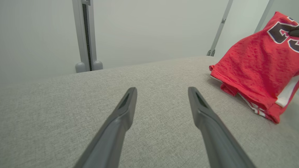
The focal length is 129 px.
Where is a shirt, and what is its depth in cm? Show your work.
Location: (259, 71)
Endpoints: (242, 97), (297, 22)
Size in pixels = √((297 - 242)² + (97 - 22)²) = 93 px
Actual size ≈ 18.9 cm
Distance from the camera = focal length · actual size / size in pixels = 129 · 18.9 / 93 = 26.2 cm
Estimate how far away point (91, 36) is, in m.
0.55
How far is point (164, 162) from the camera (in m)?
0.14
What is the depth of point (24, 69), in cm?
45.5
